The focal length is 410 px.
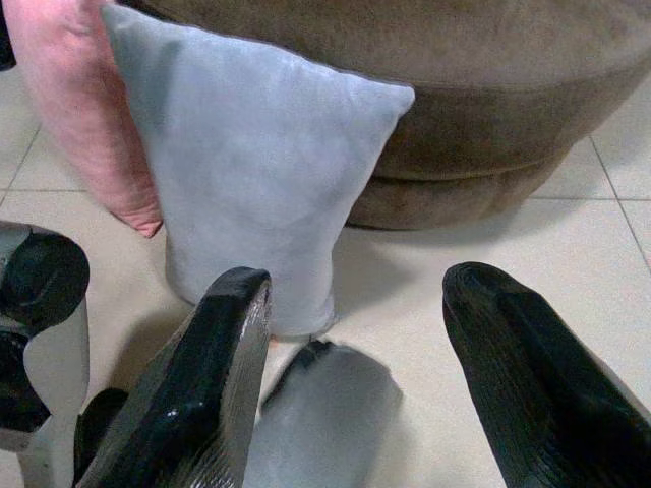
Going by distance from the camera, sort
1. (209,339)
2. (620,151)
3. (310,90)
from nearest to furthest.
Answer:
(209,339)
(310,90)
(620,151)

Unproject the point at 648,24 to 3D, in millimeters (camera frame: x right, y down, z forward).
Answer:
(326, -219, 412)

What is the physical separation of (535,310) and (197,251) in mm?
400

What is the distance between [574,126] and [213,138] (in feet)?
1.32

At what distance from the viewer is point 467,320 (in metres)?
0.09

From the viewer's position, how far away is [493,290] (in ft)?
0.26

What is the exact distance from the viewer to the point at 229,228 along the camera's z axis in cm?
39.1

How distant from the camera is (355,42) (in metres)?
0.37

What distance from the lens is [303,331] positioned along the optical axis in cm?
57.1

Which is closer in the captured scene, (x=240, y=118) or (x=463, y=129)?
(x=240, y=118)

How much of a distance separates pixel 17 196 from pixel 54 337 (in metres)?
0.50

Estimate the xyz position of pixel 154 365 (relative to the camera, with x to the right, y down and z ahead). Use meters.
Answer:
(-0.026, 0.019, 0.063)

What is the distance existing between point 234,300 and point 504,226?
728 mm

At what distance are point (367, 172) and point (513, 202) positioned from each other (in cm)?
36.2

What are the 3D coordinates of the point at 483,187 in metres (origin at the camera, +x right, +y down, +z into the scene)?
(0.214, -0.074, 0.551)

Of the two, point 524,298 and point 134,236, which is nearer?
point 524,298

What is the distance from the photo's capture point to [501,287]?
0.08m

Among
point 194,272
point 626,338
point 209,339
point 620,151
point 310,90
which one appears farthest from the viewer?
point 620,151

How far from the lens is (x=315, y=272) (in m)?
0.47

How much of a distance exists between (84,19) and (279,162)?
11.38 inches

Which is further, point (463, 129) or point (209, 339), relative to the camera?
point (463, 129)

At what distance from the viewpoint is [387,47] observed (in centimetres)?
37.3

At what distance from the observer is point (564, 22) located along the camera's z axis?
384 mm
